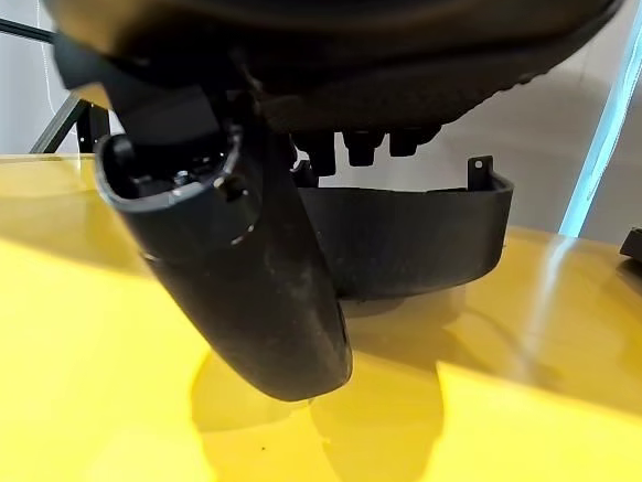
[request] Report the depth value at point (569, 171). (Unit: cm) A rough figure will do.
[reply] Somewhere near 65cm.
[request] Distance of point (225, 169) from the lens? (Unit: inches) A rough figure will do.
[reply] It's about 2in away.
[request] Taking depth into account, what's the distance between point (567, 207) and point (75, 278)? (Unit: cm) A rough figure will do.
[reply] Around 80cm, point to point.
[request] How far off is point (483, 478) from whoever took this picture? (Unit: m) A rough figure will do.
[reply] Roughly 0.08m from the viewpoint.
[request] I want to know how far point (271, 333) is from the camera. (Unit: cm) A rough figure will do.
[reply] The depth is 7cm.
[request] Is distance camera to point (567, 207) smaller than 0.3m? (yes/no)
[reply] No.
